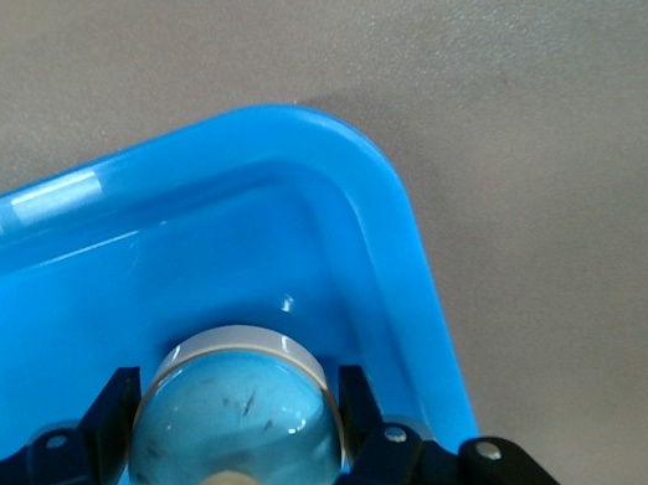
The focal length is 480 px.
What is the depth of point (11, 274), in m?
0.160
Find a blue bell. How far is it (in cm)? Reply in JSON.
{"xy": [240, 426], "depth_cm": 11.8}
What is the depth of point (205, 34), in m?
0.145
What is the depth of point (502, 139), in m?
0.147
